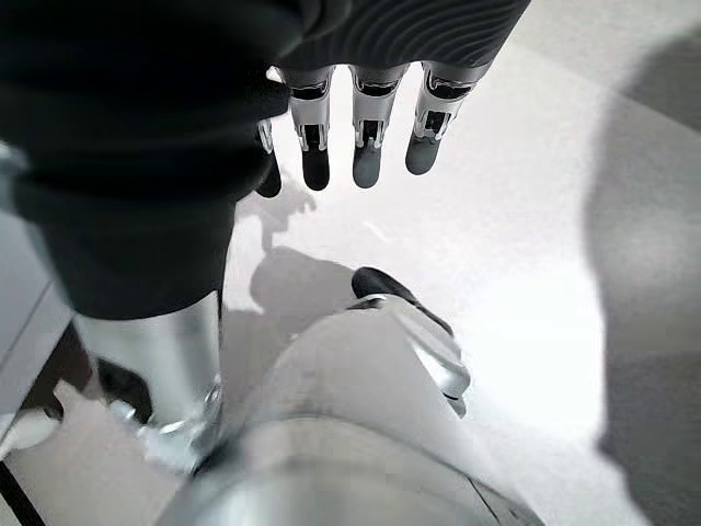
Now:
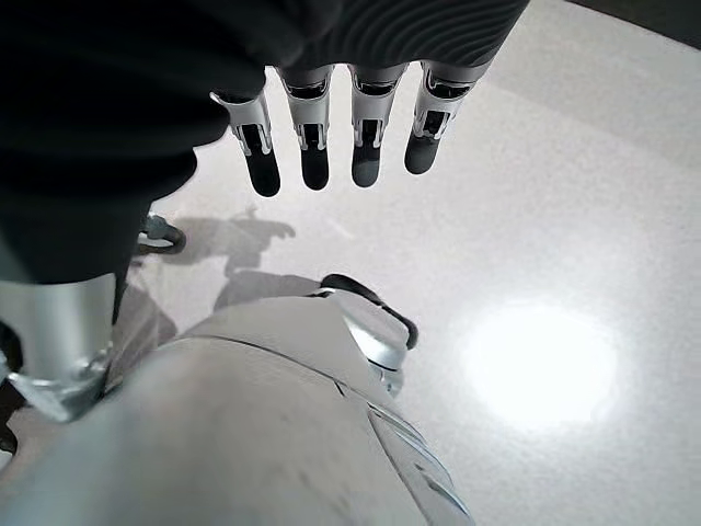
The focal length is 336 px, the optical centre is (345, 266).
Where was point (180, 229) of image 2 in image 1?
hidden
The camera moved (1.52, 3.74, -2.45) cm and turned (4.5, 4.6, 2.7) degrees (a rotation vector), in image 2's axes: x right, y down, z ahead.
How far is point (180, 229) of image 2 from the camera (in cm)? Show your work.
In image 1: hidden, so can't triangulate
Estimated depth ≈ 75.2 cm
